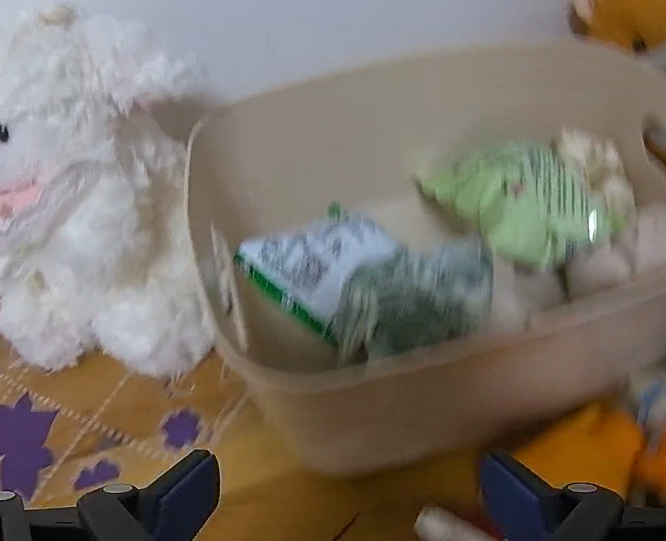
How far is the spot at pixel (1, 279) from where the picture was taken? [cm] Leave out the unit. 28.6
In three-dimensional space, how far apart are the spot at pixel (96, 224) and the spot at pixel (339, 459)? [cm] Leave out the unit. 16.8
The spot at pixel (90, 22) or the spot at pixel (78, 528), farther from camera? spot at pixel (90, 22)
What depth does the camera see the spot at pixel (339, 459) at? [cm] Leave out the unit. 24.4
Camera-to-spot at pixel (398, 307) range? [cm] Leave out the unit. 22.4
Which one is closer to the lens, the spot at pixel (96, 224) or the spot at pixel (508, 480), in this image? spot at pixel (508, 480)
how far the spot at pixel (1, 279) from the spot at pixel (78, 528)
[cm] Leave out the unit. 26.4
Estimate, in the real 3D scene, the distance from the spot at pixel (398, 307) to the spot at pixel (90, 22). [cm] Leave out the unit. 21.4
